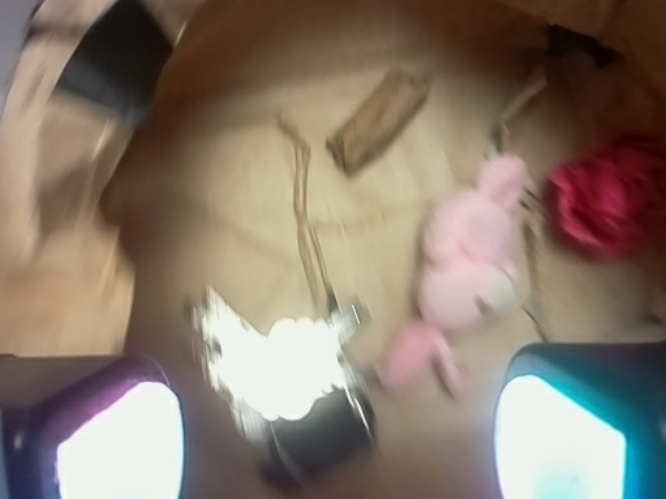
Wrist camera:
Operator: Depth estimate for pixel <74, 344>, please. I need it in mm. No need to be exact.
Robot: From where the picture was taken, pixel <74, 344> is about 101 mm away.
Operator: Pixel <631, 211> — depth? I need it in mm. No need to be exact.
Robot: Pixel <631, 211> sits 178 mm from the camera.
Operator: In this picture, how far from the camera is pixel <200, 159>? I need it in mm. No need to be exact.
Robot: Pixel <200, 159> lies at roughly 208 mm from the camera.
